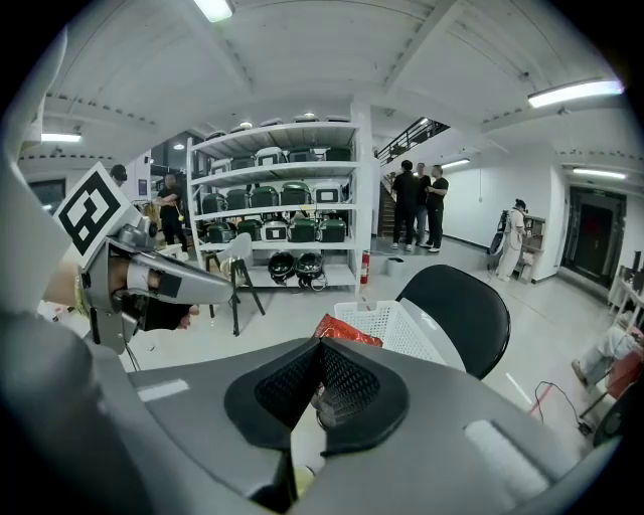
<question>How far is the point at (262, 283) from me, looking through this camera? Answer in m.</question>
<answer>~1.761 metres</answer>
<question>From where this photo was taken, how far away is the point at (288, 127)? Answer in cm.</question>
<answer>~119.7 centimetres</answer>
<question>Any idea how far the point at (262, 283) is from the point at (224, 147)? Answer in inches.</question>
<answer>~67.8 inches</answer>
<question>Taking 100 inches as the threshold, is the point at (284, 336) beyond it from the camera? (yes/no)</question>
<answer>no</answer>
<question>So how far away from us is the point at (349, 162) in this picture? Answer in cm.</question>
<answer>~133.0 centimetres</answer>
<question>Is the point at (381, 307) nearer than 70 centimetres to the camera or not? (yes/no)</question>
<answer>yes</answer>
